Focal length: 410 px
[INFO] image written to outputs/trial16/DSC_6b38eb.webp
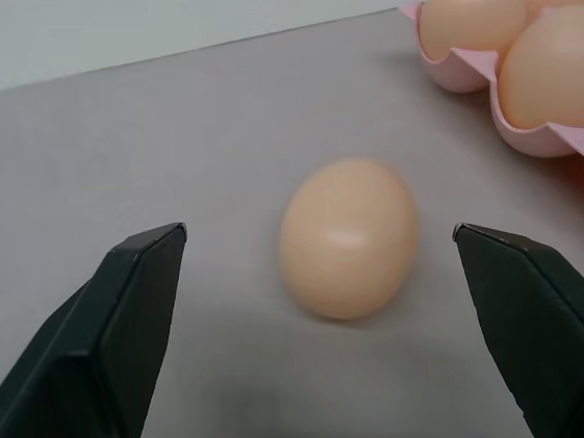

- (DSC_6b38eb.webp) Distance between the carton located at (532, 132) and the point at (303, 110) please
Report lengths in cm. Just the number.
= 8.7
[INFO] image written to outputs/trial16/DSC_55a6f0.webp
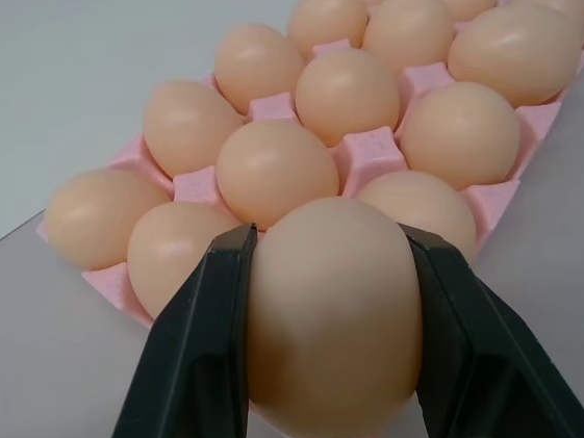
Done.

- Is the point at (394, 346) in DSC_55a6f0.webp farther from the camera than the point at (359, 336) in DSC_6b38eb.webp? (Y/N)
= N
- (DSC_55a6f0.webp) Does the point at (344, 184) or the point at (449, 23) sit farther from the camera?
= point at (449, 23)
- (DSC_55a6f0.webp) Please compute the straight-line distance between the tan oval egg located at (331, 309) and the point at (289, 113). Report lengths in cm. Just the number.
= 10.2
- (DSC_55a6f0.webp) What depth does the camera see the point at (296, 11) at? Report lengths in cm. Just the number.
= 20.1
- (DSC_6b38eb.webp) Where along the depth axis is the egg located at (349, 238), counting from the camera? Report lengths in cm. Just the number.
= 10.8
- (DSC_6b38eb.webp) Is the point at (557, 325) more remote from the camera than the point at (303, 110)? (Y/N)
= N
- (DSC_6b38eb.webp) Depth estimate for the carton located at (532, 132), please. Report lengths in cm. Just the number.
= 14.0
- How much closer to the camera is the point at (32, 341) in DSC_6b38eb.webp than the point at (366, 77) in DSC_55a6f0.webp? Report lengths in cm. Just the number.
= 9.2
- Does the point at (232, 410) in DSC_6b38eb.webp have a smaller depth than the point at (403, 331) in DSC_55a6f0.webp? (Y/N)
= N
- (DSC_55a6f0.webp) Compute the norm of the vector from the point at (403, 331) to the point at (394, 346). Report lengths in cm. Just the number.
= 0.3
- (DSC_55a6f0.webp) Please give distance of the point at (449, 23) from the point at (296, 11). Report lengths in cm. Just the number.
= 7.3
